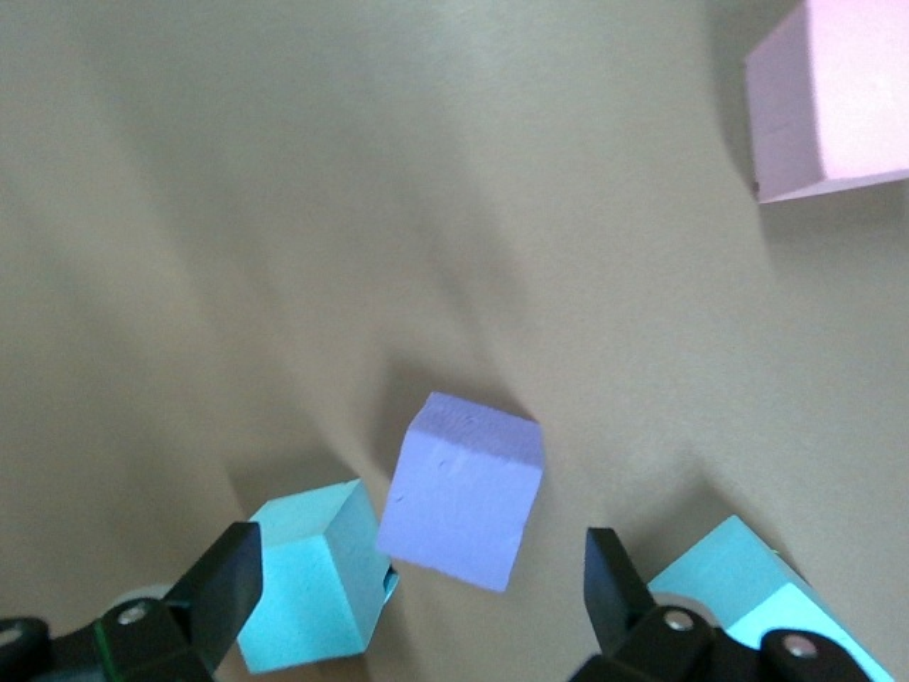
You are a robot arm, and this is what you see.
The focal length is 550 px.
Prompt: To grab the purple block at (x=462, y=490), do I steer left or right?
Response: Right

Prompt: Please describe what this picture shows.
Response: Two light blue blocks, a blue-violet block and a pale pink-purple block sit on a plain greyish surface, with black gripper fingers at the bottom edge.

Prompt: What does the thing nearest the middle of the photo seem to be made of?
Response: It looks like it is made of a solid foam-like material, though that is hard to confirm from the photo.

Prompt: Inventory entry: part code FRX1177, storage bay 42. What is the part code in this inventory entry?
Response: The part code is FRX1177.

